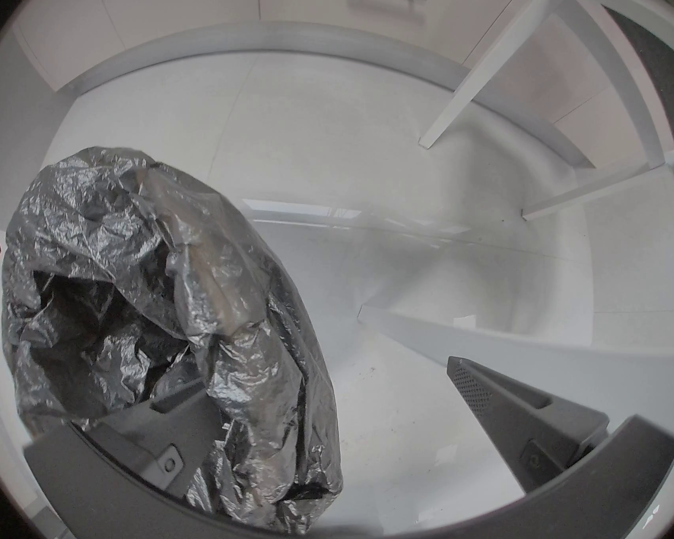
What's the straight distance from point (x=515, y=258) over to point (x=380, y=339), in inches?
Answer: ~14.9 in
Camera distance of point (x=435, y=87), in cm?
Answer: ~40.0 cm
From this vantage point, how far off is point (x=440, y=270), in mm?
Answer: ~349 mm
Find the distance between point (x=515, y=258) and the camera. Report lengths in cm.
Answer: ~38.4 cm
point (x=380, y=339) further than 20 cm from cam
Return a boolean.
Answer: true
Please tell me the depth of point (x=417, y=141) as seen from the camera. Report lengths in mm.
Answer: ~368 mm
